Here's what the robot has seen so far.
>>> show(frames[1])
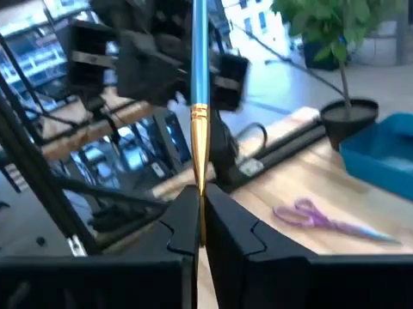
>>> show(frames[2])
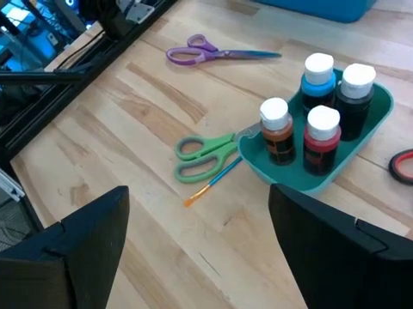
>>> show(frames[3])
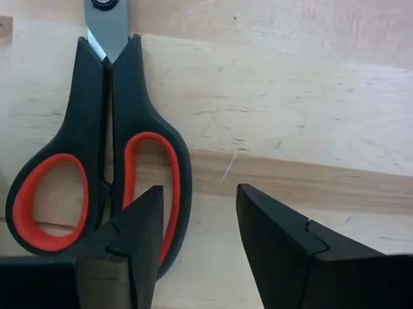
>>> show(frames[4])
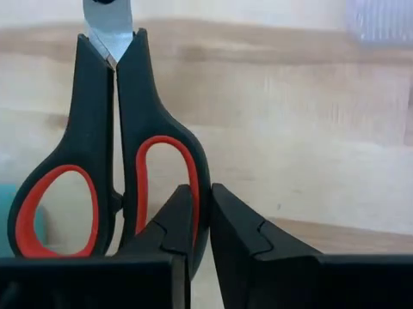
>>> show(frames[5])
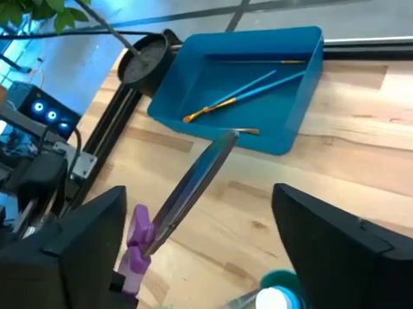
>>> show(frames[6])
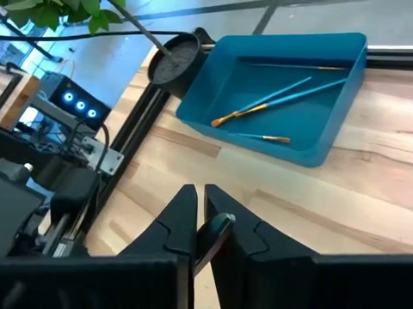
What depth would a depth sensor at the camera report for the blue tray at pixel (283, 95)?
479 millimetres
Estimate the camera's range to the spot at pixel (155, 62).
560 millimetres
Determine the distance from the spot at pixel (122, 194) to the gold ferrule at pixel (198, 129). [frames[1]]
482 millimetres
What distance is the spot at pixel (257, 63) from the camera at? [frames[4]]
152 millimetres
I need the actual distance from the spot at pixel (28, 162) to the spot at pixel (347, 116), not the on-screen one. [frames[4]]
180 millimetres
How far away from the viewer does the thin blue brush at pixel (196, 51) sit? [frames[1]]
119 millimetres
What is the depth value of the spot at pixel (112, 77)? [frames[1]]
254 millimetres
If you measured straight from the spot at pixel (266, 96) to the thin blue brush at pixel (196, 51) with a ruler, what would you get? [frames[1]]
3458 millimetres
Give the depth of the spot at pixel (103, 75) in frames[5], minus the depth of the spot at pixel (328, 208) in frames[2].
2417 millimetres
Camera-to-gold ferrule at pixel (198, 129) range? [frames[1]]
109 millimetres
